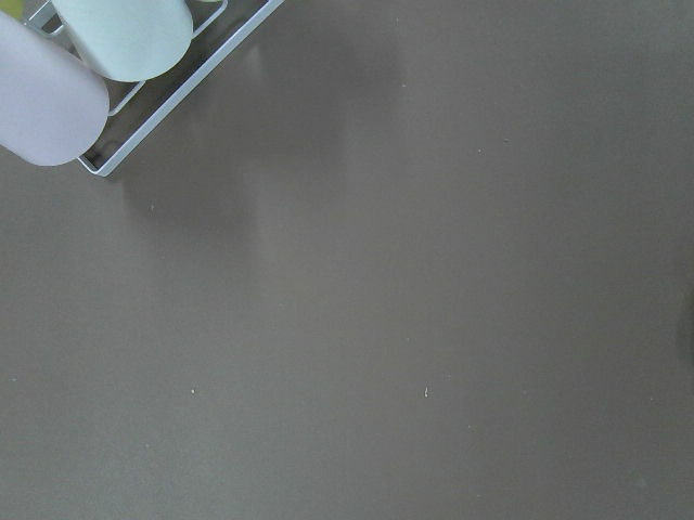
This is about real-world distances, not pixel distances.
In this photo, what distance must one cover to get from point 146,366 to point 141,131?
7.38 inches

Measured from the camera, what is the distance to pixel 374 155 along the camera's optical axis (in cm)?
39.5

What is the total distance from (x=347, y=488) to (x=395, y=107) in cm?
30.1

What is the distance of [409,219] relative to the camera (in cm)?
39.4

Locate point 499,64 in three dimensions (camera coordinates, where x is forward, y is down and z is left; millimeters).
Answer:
(390, -154, -117)

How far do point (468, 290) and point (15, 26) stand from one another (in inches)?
13.14

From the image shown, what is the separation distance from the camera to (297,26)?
15.68 inches

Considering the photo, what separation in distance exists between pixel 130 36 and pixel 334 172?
0.551ft

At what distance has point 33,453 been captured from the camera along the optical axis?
41.1 cm

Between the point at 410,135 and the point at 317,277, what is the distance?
133mm

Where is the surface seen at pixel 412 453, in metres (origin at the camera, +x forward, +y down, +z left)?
(0.394, 0.149, -0.051)

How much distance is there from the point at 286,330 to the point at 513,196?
0.20 metres

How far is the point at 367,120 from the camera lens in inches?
15.57

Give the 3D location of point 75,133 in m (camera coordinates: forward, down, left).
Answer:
(0.310, -0.080, 0.168)

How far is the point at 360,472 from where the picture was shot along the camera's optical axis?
1.301 feet

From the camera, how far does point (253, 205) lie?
40.0 cm

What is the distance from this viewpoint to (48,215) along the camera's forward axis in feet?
1.34

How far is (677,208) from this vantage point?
15.08 inches
